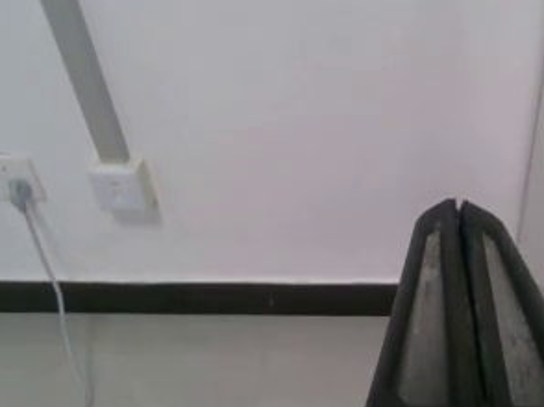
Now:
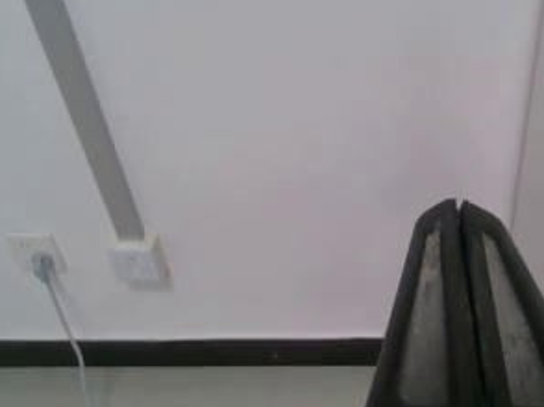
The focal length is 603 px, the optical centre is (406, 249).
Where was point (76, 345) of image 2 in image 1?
[58, 287]
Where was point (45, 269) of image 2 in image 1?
[22, 197]
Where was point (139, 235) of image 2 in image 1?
[124, 158]
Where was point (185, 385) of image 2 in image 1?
[175, 333]
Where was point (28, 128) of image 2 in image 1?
[0, 28]
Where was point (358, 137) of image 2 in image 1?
[362, 43]
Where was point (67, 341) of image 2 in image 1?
[49, 282]
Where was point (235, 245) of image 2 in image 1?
[228, 171]
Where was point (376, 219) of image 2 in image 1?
[382, 142]
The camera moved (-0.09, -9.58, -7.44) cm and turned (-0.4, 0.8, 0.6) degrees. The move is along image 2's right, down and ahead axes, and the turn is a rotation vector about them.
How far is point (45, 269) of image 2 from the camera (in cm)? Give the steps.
In image 1: (22, 197)
Lens distortion: small
Without the rotation = (22, 197) rotated by (0.4, -0.8, -0.6) degrees = (9, 196)
Shift in y = 196 − 269 = -73 px
Pixels from centre = 196 − 249 = -53 px
Depth = (focal length × move down − pixels from centre × move ahead) ÷ shift = (603 × (-9.58) − (-53) × (-7.44)) ÷ (-73) = (-5776.74 − 394.32) ÷ (-73) = -6171.06 ÷ (-73) = 84.5 cm
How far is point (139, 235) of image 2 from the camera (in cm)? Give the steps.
In image 1: (124, 158)
Lens distortion: small
Without the rotation = (124, 158) rotated by (0.4, -0.8, -0.6) degrees = (112, 156)
Shift in y = 156 − 235 = -79 px
Pixels from centre = 156 − 249 = -93 px
Depth = (focal length × move down − pixels from centre × move ahead) ÷ shift = (603 × (-9.58) − (-93) × (-7.44)) ÷ (-79) = (-5776.74 − 691.92) ÷ (-79) = -6468.66 ÷ (-79) = 81.9 cm
